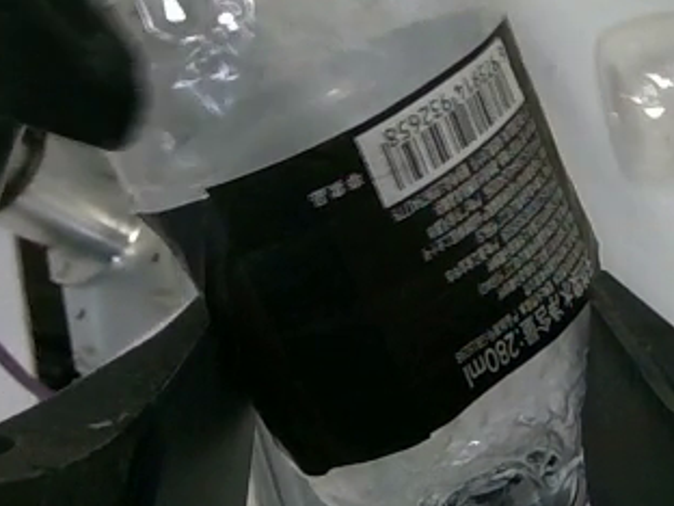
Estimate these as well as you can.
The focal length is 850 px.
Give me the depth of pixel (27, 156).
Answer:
18.1 inches
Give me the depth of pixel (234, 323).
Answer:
4.7 inches
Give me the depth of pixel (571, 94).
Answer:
15.8 inches
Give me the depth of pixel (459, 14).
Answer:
4.3 inches
